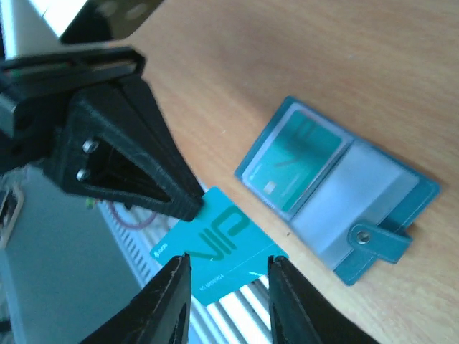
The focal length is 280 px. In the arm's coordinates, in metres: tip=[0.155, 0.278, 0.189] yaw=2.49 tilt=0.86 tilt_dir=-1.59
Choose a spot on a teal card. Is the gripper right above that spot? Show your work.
Teal card: pixel (228, 249)
Spot straight below the gripper: (341, 247)
Error right in the image: about -0.036 m
Error up in the image: about 0.003 m
Image right, in the arm's axes = (cos(yaw), sin(yaw)) = (cos(2.49), sin(2.49)) = (-0.795, 0.606)
Image up, in the arm's axes = (-sin(yaw), cos(yaw)) = (-0.606, -0.795)
Move = error right * image right + error up * image up = -0.036 * (-0.795, 0.606) + 0.003 * (-0.606, -0.795) = (0.027, -0.024) m
Target = tip + move = (0.155, 0.278) + (0.027, -0.024) = (0.182, 0.254) m
Length of the move = sqrt(0.027^2 + (-0.024)^2) = 0.036 m
Lined up (within 0.02 m)? 0.036 >= 0.02, so no
